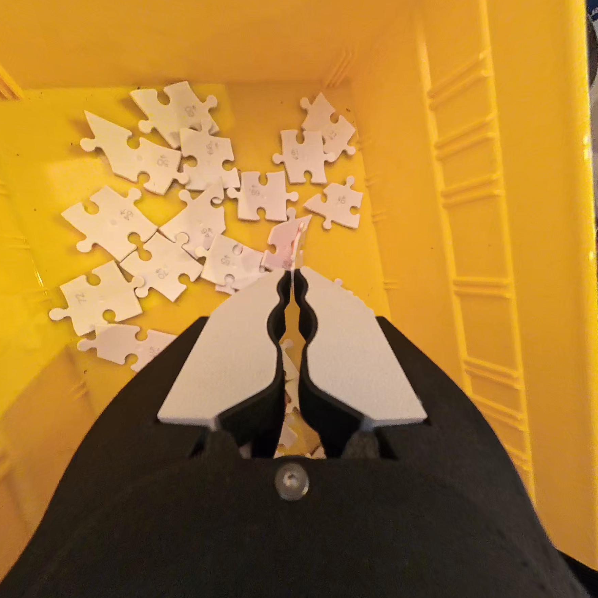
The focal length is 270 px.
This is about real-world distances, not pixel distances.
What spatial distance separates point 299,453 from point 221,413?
13.8 cm

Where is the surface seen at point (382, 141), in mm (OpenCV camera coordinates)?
(48, -93, 158)

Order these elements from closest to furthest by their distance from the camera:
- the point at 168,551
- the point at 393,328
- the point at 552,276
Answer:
the point at 168,551 < the point at 393,328 < the point at 552,276

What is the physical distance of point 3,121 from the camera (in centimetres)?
10.9

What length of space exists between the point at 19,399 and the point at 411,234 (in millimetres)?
191

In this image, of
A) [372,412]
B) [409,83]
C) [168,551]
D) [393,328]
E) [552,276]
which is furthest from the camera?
[409,83]

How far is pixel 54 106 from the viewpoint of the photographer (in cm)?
11.5

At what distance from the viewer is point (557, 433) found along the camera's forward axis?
130mm

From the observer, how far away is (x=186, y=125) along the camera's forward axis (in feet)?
0.44

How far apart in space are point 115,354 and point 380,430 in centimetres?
12.9

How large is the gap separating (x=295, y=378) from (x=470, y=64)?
17.4 cm

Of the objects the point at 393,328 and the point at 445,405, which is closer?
the point at 445,405

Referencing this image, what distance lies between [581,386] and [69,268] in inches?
9.03

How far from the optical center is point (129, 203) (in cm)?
12.8

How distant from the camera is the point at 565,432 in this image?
0.13 m

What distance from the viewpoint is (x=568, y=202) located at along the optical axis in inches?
4.00

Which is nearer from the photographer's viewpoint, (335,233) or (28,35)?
(28,35)

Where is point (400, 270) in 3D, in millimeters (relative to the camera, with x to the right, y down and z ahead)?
(65, -19, 177)

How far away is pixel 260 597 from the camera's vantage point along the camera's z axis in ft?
0.13

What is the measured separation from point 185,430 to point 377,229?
6.39 inches

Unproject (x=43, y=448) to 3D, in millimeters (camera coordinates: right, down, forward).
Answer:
(-93, 54, 99)

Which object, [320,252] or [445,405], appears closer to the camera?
[445,405]

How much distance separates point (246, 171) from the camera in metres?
0.15
